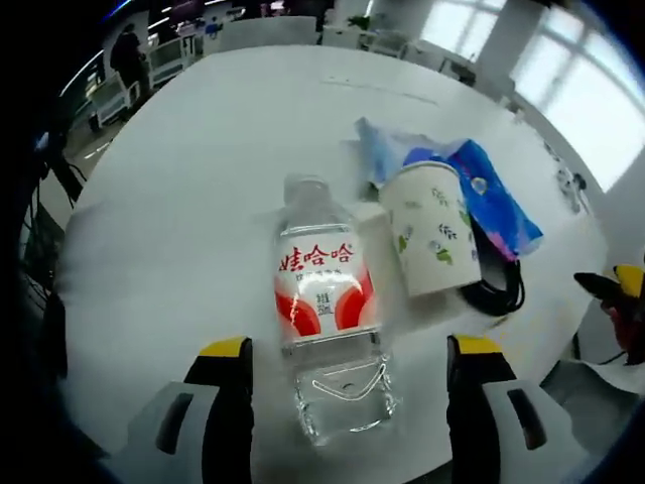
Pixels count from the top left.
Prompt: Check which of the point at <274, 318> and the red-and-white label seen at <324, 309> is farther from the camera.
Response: the point at <274, 318>

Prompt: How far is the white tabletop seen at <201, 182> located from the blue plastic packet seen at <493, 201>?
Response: ~0.297 meters

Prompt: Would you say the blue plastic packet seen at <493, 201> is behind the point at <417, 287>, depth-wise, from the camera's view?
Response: yep

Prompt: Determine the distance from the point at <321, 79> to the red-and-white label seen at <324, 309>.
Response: ~0.456 meters

